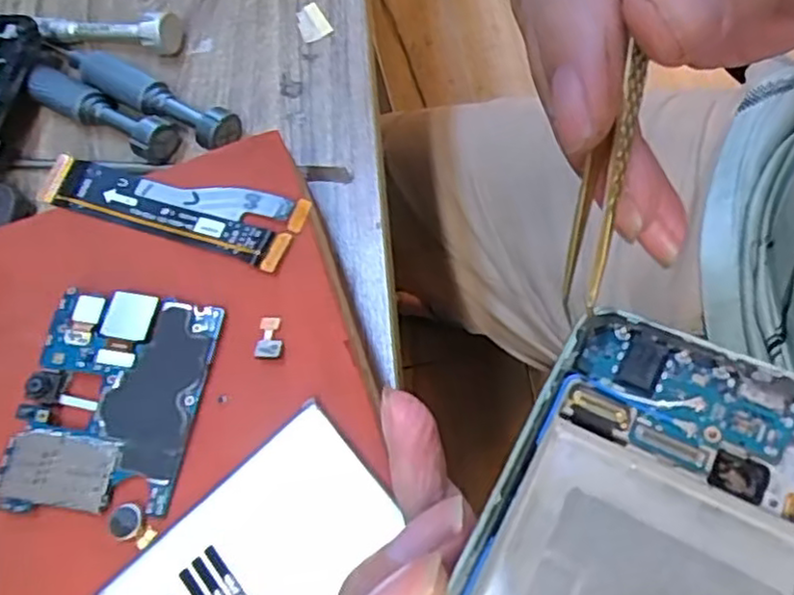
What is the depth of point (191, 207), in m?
0.23
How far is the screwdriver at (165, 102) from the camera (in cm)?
28.7
